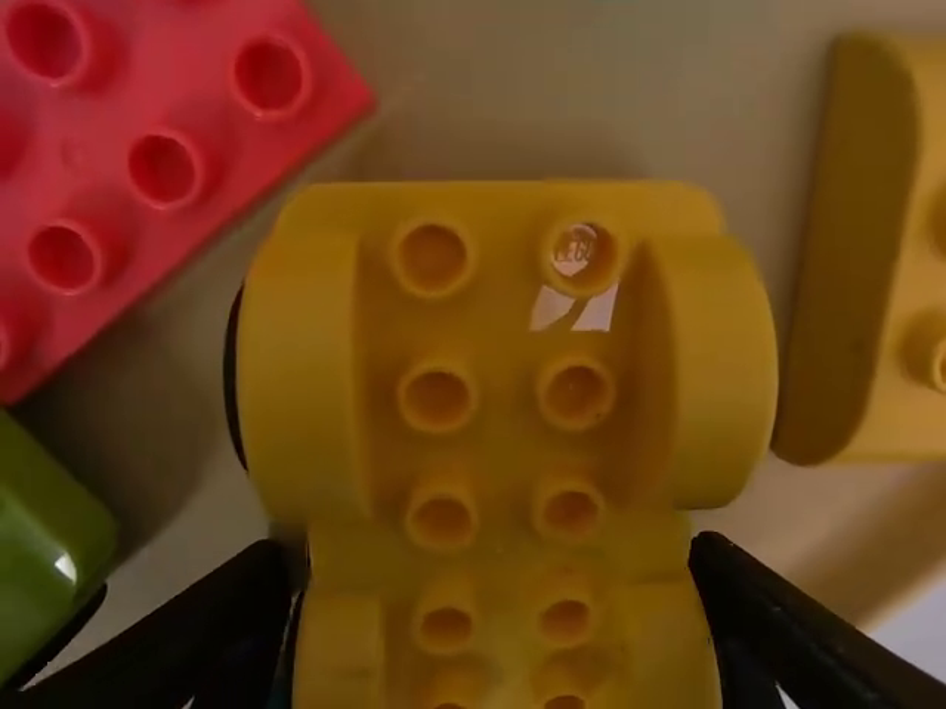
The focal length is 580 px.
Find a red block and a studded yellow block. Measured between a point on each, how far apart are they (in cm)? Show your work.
Red block: at (185, 141), depth ≈ 6.4 cm
Studded yellow block: at (503, 384), depth ≈ 6.4 cm
Gap in the image plane ≈ 4.5 cm
Depth gap = 6.4 - 6.4 = 0.0 cm
Straight-line distance = √(gap in the image plane² + depth gap²) = √(4.5² + 0.0²) = 4.5 cm
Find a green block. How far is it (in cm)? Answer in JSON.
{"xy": [37, 545], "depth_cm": 7.0}
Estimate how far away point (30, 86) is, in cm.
6.4
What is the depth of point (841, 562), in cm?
10.6
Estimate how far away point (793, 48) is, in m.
0.081
